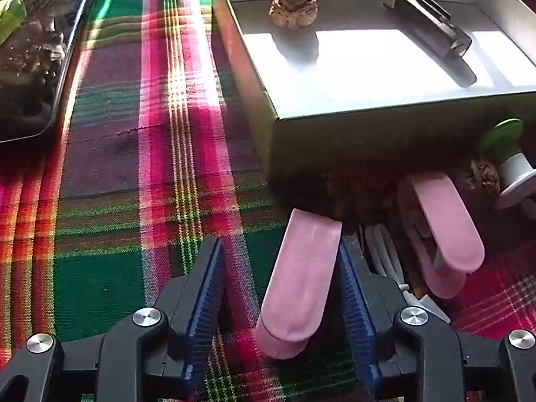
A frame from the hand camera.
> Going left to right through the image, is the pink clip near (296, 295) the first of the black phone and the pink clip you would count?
no
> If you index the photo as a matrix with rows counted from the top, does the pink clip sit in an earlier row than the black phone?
no
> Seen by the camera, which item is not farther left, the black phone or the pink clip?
the pink clip
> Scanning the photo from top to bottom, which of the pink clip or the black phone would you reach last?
the pink clip
